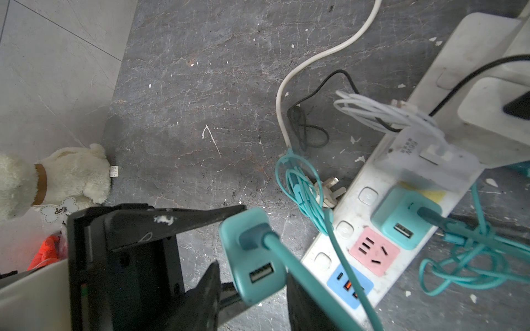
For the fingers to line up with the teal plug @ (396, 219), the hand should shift 11.0 centimetres to the right.
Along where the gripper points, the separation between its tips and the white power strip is 9.5 centimetres.
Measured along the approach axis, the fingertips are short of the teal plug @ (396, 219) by 5.0 centimetres.
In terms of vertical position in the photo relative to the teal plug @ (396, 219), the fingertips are further down.
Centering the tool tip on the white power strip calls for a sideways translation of 10.6 centimetres to the right.
